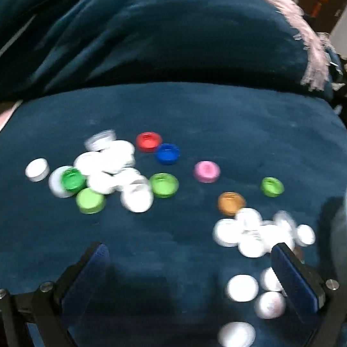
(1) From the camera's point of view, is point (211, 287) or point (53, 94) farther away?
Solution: point (53, 94)
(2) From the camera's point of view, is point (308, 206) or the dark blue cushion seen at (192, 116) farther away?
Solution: the dark blue cushion seen at (192, 116)
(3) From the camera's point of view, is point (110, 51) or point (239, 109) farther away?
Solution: point (239, 109)
